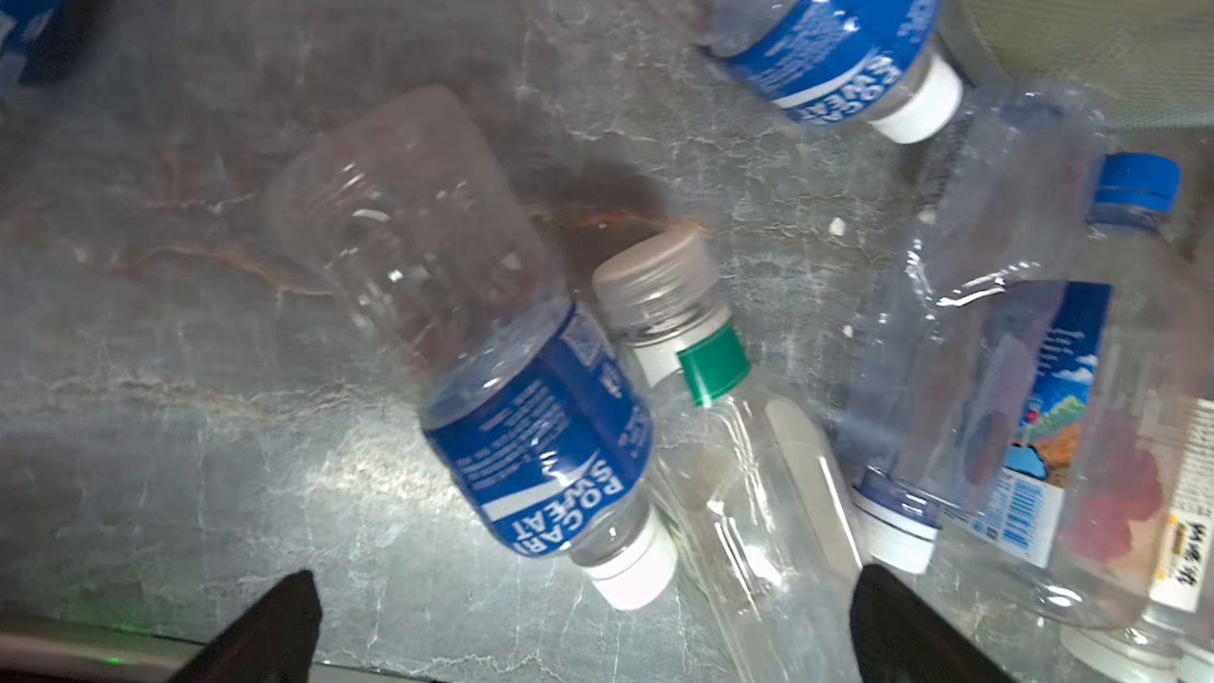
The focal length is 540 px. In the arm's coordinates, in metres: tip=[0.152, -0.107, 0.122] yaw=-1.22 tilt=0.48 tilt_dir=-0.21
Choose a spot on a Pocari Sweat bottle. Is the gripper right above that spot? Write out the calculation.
Pocari Sweat bottle: pixel (536, 428)
Spot straight below the gripper: (533, 476)
Gap right in the picture ≈ 0.001 m
Gap up in the picture ≈ 0.012 m
Picture right, in the arm's axes = (cos(yaw), sin(yaw)) = (cos(-1.22), sin(-1.22)) = (0.344, -0.939)
Picture up, in the arm's axes = (-sin(yaw), cos(yaw)) = (0.939, 0.344)
Move = gap right · picture right + gap up · picture up = 0.001 · (0.344, -0.939) + 0.012 · (0.939, 0.344) = (0.012, 0.003) m
Target = tip + move = (0.152, -0.107) + (0.012, 0.003) = (0.164, -0.104) m
Length of the move = √(0.012² + 0.003²) = 0.012 m
Lined up (within 0.02 m)? 0.012 < 0.02, so yes
